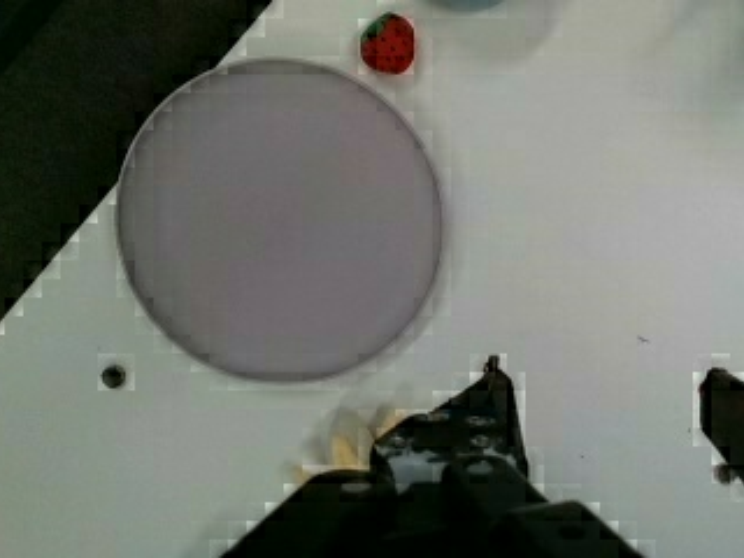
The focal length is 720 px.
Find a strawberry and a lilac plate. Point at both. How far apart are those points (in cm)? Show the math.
Strawberry: at (387, 43), depth ≈ 52.9 cm
Lilac plate: at (280, 217), depth ≈ 51.9 cm
Difference in the image plane ≈ 15.0 cm
Depth difference = 52.9 - 51.9 = 1.0 cm
Distance = √(difference in the image plane² + depth difference²) = √(15.0² + 1.0²) = 15.0 cm
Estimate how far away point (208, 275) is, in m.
0.517
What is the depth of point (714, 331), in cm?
54.8
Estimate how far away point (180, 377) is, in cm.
54.6
